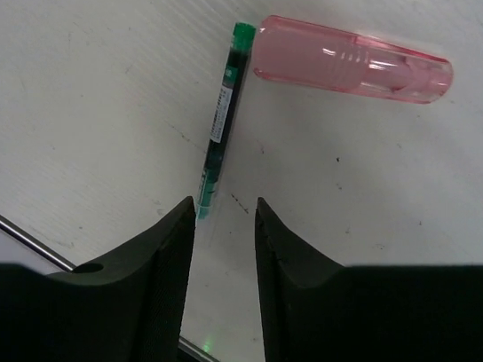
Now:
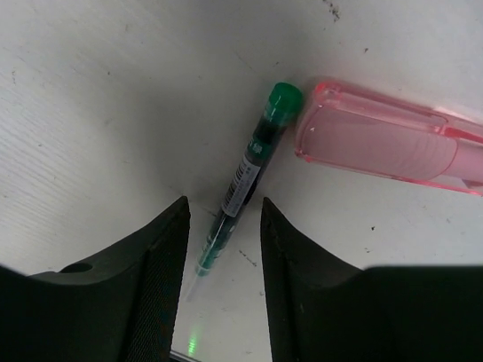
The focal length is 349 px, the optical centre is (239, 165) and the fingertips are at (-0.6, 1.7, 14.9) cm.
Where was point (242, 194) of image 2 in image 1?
[222, 118]
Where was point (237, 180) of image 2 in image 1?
[218, 105]
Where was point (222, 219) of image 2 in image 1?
[211, 149]
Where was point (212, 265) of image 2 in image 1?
[210, 203]
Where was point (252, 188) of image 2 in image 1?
[229, 112]
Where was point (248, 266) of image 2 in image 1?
[241, 214]
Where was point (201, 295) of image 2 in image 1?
[203, 248]
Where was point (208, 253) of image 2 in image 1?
[204, 188]
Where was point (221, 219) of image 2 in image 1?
[210, 150]
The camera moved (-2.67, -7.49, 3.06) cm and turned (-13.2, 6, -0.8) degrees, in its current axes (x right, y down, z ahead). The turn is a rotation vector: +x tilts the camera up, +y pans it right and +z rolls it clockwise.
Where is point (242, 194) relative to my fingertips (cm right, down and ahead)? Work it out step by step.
In image 1: (222, 118)
Lens distortion: small
With the camera's turn undone = (222, 118) rotated by (13.2, -6, 0.8) degrees = (184, 30)
Shift in y = 30 − 194 = -164 px
Pixels from centre = 30 − 165 = -135 px
Depth = (focal length × move down − pixels from centre × move ahead) / shift = (349 × (-7.49) − (-135) × 3.06) / (-164) = (-2614.01 − (-413.1)) / (-164) = -2200.91 / (-164) = 13.4 cm
Right of the camera = (x − centre x) × depth / focal length = (242 − 239) × 13.4 / 349 = 0.1 cm
Down from the camera = (y − centre y) × depth / focal length = (194 − 165) × 13.4 / 349 = 1.1 cm
From the fingertips = (right, down, depth) − fingertips = (0.1, 1.1, 13.4) − (-0.6, 1.7, 14.9) = (0.7, -0.6, -1.5) cm
Is that point where the fingertips would close? maybe
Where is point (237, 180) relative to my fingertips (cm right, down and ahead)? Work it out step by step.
In image 1: (218, 105)
Lens distortion: small
With the camera's turn undone = (218, 105) rotated by (13.2, -6, 0.8) degrees = (179, 15)
Shift in y = 15 − 180 = -165 px
Pixels from centre = 15 − 165 = -150 px
Depth = (focal length × move down − pixels from centre × move ahead) / shift = (349 × (-7.49) − (-150) × 3.06) / (-165) = (-2614.01 − (-459)) / (-165) = -2155.01 / (-165) = 13.1 cm
Right of the camera = (x − centre x) × depth / focal length = (237 − 239) × 13.1 / 349 = -0.1 cm
Down from the camera = (y − centre y) × depth / focal length = (180 − 165) × 13.1 / 349 = 0.6 cm
From the fingertips = (right, down, depth) − fingertips = (-0.1, 0.6, 13.1) − (-0.6, 1.7, 14.9) = (0.5, -1.1, -1.8) cm
Is that point where the fingertips would close? no
